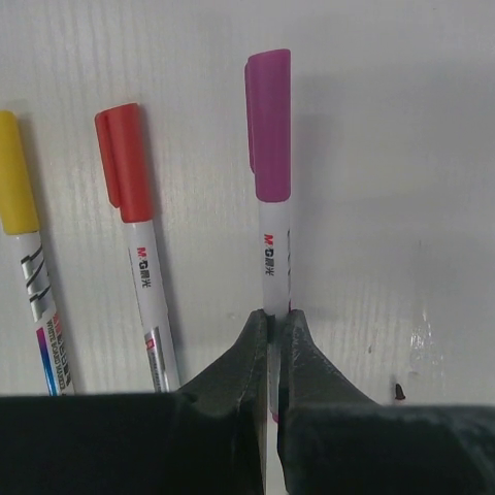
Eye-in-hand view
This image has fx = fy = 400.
Operator: Give me the depth of the dark red cap @ (117, 124). Answer in centimetres.
Robot: Roughly 13.4 cm.
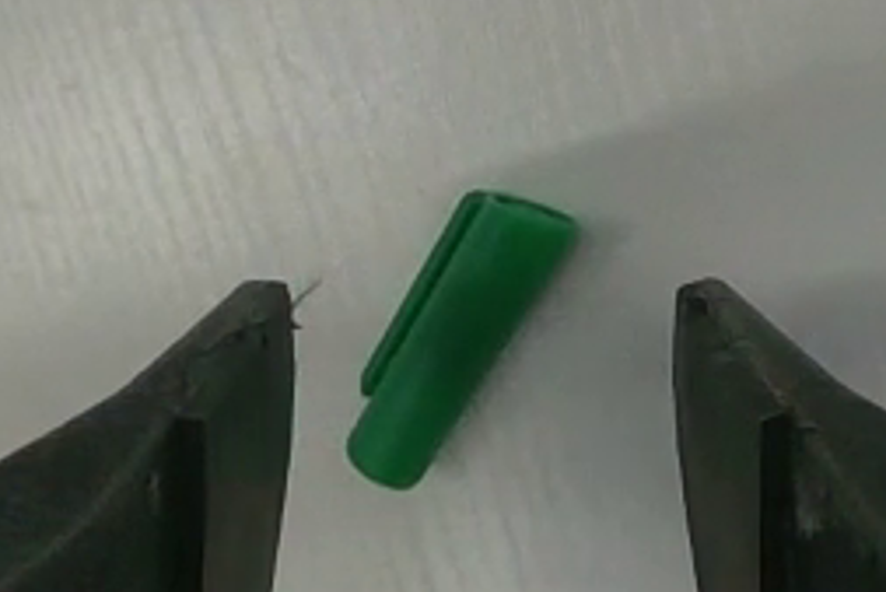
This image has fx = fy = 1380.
Operator: Give me the depth of the green pen cap. Answer in centimetres.
Robot: Roughly 16.5 cm.
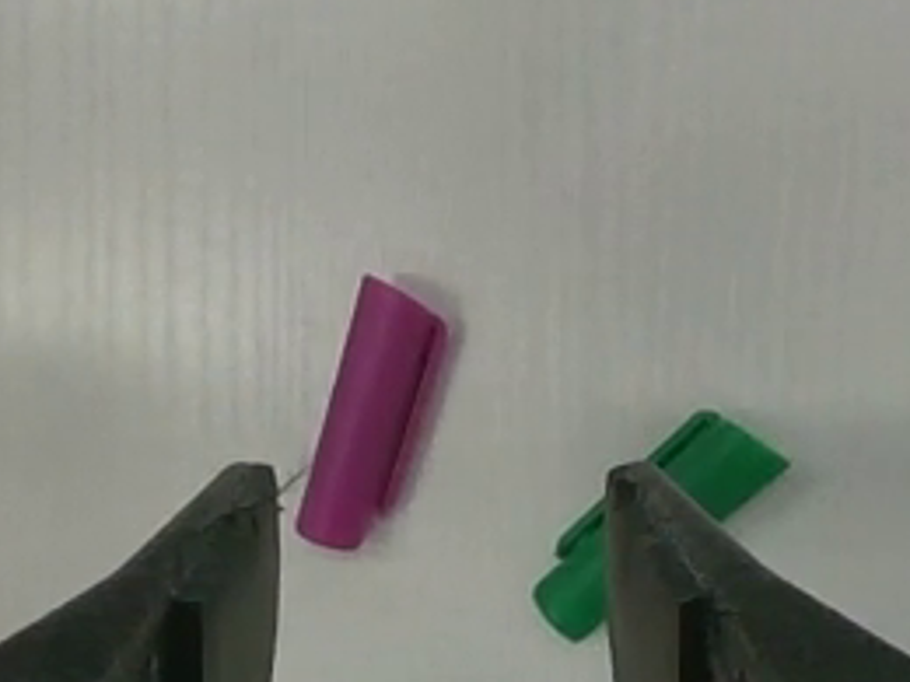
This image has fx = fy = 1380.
Operator: Give me the depth of the green cap @ (712, 452). Answer in centimetres.
Robot: Roughly 19.7 cm.
